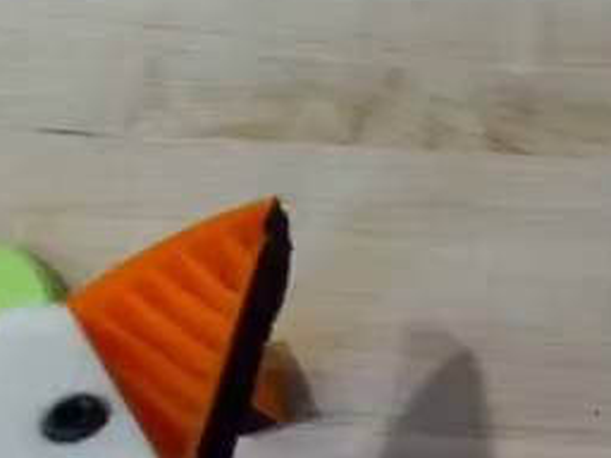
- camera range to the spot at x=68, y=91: 0.48m
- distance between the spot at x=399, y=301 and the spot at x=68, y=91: 0.21m
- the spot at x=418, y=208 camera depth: 0.42m
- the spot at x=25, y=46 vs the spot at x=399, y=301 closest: the spot at x=399, y=301
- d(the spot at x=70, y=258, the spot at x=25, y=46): 0.13m
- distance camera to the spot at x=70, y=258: 0.45m
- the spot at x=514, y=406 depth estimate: 0.38m
